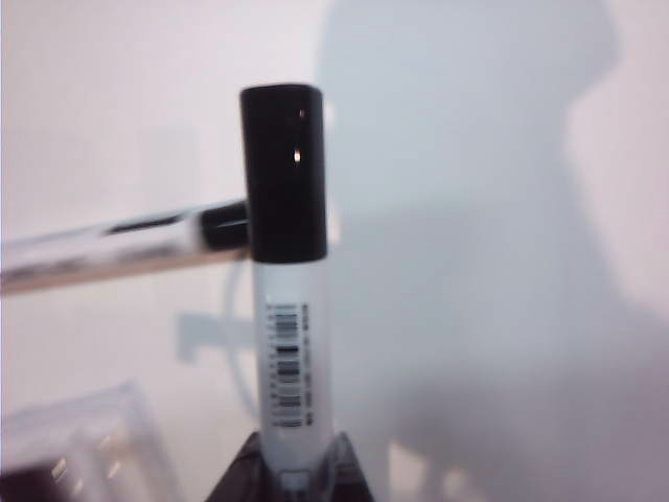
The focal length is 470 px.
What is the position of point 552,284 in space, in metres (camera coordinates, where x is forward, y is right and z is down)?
(0.141, 0.063, 0.010)

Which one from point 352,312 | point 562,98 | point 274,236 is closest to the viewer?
point 274,236

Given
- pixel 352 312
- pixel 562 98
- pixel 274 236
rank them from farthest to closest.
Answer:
pixel 352 312 > pixel 562 98 > pixel 274 236

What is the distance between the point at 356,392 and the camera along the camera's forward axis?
159 millimetres

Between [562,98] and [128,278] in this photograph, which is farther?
[128,278]

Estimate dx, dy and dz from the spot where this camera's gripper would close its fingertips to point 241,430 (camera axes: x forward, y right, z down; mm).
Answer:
(75, -26, 28)

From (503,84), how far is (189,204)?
104 millimetres

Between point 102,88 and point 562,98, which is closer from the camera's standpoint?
point 562,98

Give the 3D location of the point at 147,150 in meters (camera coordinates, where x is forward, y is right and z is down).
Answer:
(0.159, -0.064, -0.033)

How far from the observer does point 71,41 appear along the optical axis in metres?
0.16

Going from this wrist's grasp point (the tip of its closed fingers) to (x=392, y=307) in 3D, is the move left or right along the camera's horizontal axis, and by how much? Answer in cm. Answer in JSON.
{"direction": "right", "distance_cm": 2.6}

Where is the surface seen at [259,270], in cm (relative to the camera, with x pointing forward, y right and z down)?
(8.0, -1.4, 0.3)

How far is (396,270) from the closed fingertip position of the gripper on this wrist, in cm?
6.7

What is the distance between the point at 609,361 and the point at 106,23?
0.19m

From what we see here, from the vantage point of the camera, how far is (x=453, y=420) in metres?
0.15

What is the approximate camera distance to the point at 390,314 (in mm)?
152

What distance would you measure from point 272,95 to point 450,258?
0.09 meters

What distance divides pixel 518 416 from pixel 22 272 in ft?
0.59

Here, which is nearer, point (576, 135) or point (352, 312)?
point (576, 135)

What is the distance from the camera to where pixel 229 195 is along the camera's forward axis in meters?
0.16

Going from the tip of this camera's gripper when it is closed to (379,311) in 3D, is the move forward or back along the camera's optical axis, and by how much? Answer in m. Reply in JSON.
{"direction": "forward", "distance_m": 0.057}

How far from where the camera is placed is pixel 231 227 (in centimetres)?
14.2

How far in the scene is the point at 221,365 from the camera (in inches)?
6.62

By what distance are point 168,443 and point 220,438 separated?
2.1cm

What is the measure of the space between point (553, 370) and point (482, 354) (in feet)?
0.07

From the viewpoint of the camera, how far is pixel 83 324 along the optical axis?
17.7cm

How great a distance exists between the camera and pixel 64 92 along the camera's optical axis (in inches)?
6.33
